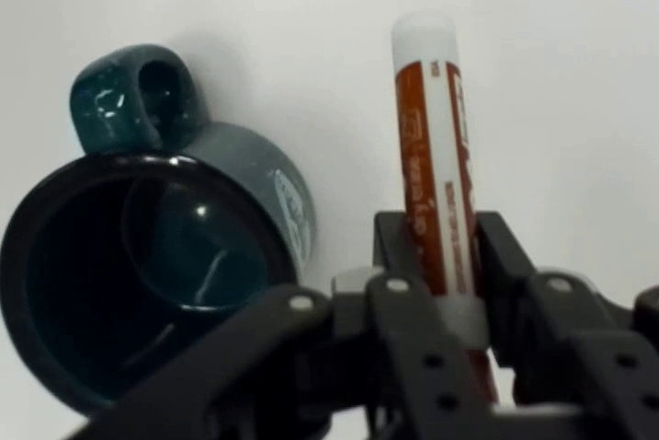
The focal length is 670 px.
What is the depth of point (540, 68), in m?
0.284
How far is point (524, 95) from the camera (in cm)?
28.7
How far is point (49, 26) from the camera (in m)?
0.299
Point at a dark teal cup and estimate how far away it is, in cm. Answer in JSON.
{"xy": [167, 225], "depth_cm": 30.0}
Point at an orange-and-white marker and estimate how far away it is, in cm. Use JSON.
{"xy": [433, 128], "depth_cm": 16.9}
